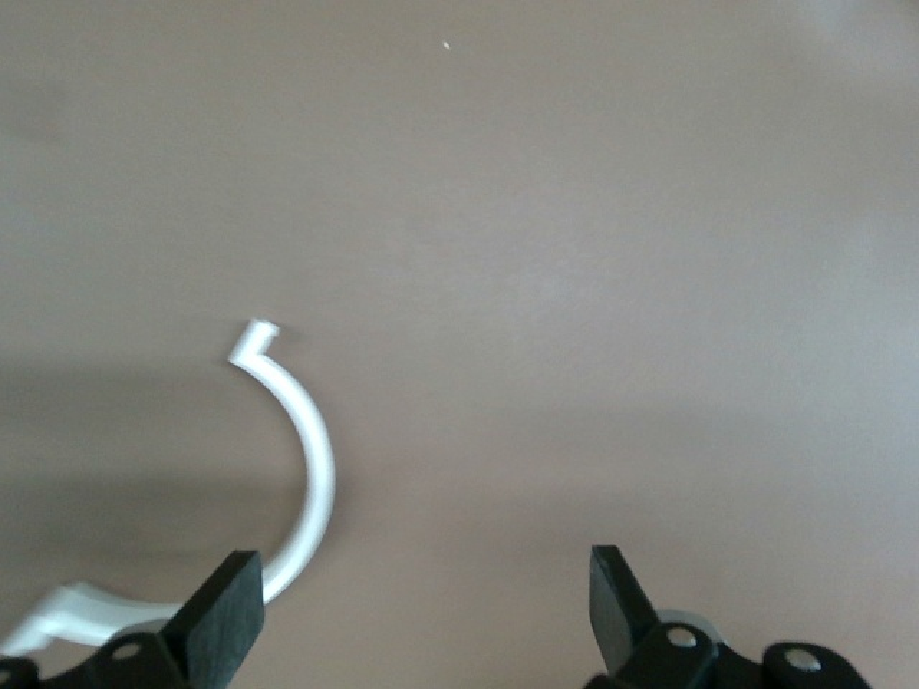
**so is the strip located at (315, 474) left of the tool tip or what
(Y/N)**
Y

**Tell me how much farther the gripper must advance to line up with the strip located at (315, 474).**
14.0 cm

